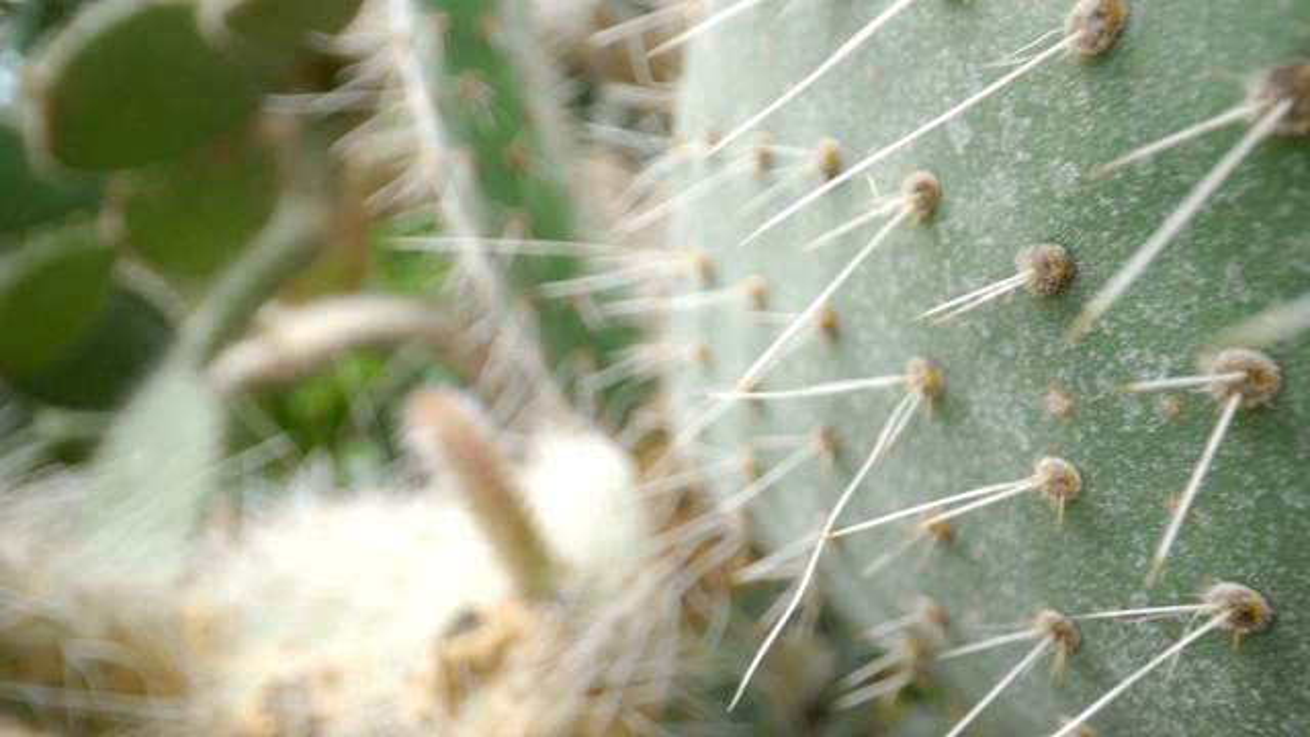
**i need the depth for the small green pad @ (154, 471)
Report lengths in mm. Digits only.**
688

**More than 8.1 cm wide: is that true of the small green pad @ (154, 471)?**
No.

